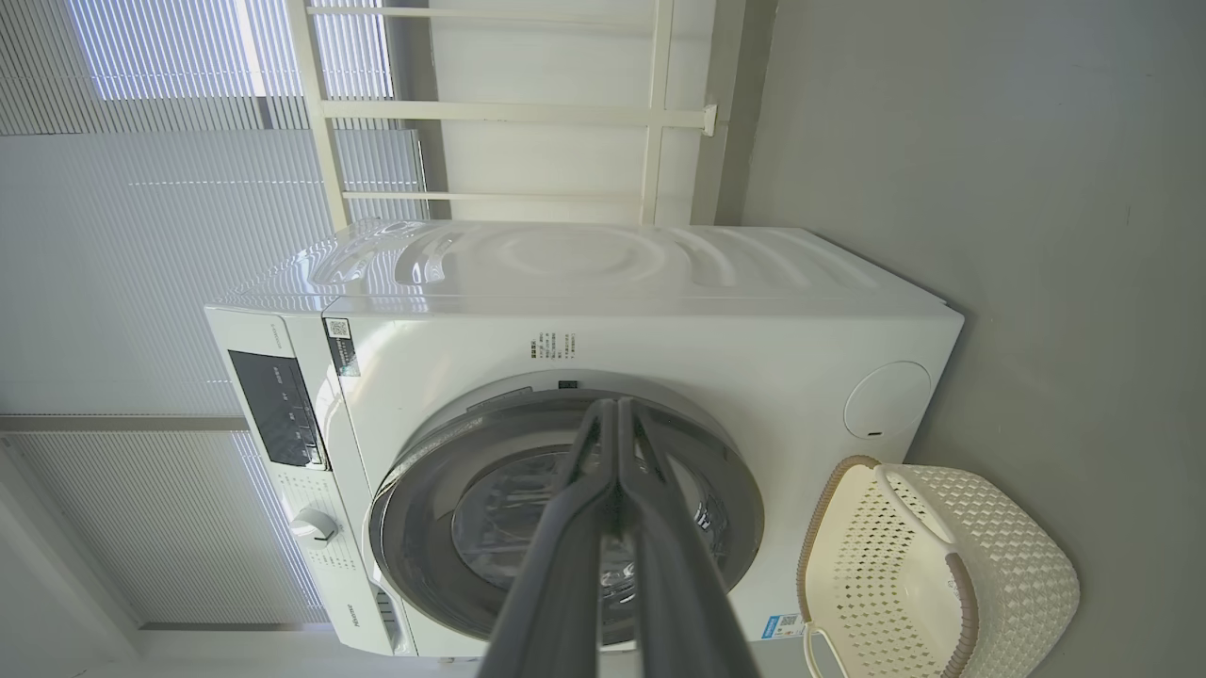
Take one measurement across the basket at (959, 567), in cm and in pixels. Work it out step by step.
True size ≈ 28.9 cm
Opposite edges: (799, 567), (1071, 567)
Size in the image = 1071 − 799 = 272 px
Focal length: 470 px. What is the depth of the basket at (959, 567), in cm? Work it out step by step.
Depth = focal length × true size ÷ size in the image = 470 × 28.9 ÷ 272 = 49.9 cm
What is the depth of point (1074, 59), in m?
0.372
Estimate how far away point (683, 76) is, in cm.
110.2
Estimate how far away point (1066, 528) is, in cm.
39.0
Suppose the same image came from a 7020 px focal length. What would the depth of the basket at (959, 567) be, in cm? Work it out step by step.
Depth = focal length × true size ÷ size in the image = 7020 × 28.9 ÷ 272 = 745.9 cm
